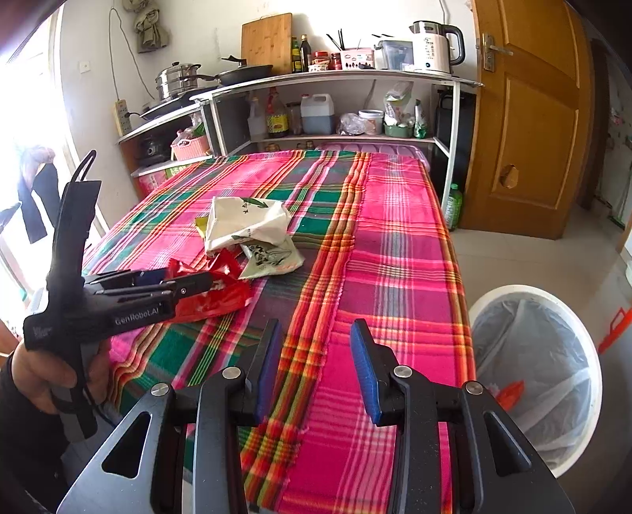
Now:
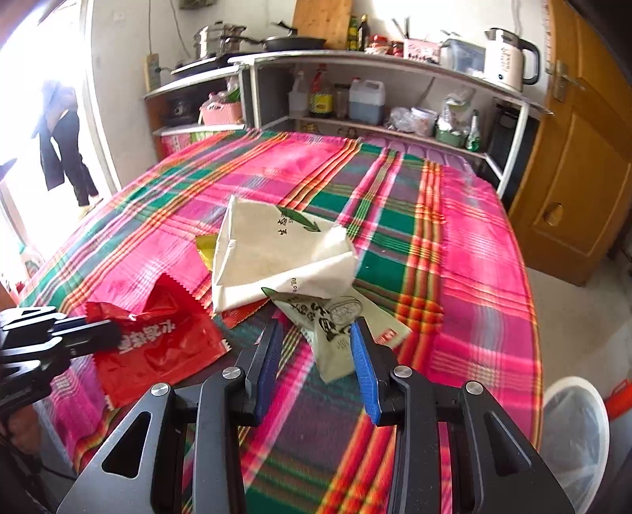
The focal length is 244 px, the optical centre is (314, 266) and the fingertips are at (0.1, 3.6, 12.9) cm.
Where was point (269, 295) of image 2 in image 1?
[236, 240]
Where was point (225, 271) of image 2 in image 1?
[212, 233]
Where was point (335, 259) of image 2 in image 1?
[275, 217]
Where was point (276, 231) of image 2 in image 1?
[241, 212]
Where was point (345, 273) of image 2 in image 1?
[282, 224]
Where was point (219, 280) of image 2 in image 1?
[209, 237]
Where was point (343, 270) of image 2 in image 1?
[280, 222]
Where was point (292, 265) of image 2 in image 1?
[251, 225]
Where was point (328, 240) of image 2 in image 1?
[272, 210]
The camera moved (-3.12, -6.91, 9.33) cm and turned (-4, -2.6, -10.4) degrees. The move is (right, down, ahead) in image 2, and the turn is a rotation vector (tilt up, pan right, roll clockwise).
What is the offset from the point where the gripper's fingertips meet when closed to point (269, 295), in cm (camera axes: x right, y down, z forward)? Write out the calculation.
In image 1: (236, 240)
Lens distortion: small
Without the rotation = (236, 240) rotated by (4, 2.6, 10.4) degrees = (255, 210)
Disparity in y = 210 - 295 = -85 px
Pixels from centre = 210 - 266 = -56 px
Depth = (focal length · move down - pixels from centre · move ahead) / disparity = (244 · (-6.91) - (-56) · 9.33) / (-85) = (-1686.04 - (-522.48)) / (-85) = -1163.56 / (-85) = 13.7 cm
Right of the camera = (x - centre x) · depth / focal length = (269 - 314) · 13.7 / 244 = -2.5 cm
Down from the camera = (y - centre y) · depth / focal length = (295 - 266) · 13.7 / 244 = 1.6 cm
From the fingertips = (right, down, depth) - fingertips = (-2.5, 1.6, 13.7) - (0.1, 3.6, 12.9) = (-2.6, -2.0, 0.8) cm
Between the fingers? maybe
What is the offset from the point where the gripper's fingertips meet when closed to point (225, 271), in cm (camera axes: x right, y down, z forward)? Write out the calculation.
In image 1: (212, 233)
Lens distortion: too large to triangulate
Depth ≈ 13.2 cm
Right of the camera ≈ -5.1 cm
Down from the camera ≈ 0.3 cm
From the fingertips = (right, down, depth) - fingertips = (-5.1, 0.3, 13.2) - (0.1, 3.6, 12.9) = (-5.2, -3.3, 0.3) cm
Between the fingers? no
